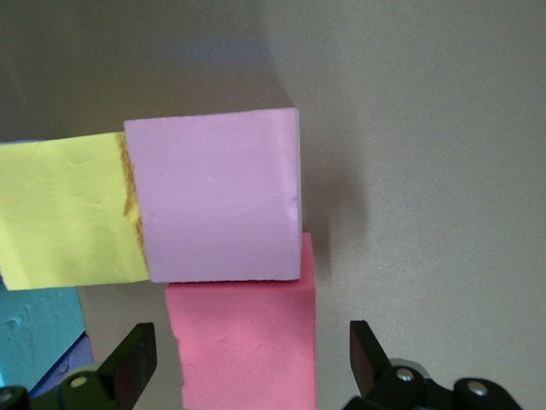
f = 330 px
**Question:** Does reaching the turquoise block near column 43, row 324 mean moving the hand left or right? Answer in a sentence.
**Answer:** Relative to the end effector, the turquoise block near column 43, row 324 falls on the left.

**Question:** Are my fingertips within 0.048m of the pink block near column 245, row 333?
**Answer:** Yes

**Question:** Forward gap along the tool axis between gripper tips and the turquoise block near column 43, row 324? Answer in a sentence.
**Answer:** Along the gripper's pointing direction, the turquoise block near column 43, row 324 lies ahead of the fingertips by 0.011m.

